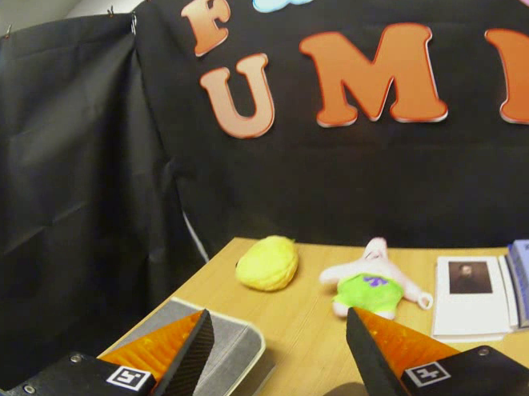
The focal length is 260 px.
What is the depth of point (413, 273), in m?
0.60
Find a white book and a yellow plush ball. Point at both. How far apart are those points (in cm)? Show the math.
White book: pixel (471, 297), depth: about 42.2 cm
Yellow plush ball: pixel (267, 263), depth: about 65.2 cm
Gap in the image plane: about 44.9 cm
Depth gap = 65.2 - 42.2 = 23.0 cm
Straight-line distance = sqrt(gap in the image plane^2 + depth gap^2) = sqrt(44.9^2 + 23.0^2) = 50.4 cm
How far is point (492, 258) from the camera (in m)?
0.51
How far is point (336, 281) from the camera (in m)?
0.55
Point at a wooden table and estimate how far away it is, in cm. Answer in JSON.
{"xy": [313, 354], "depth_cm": 44.5}
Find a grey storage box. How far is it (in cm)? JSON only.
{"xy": [233, 370], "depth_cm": 30.0}
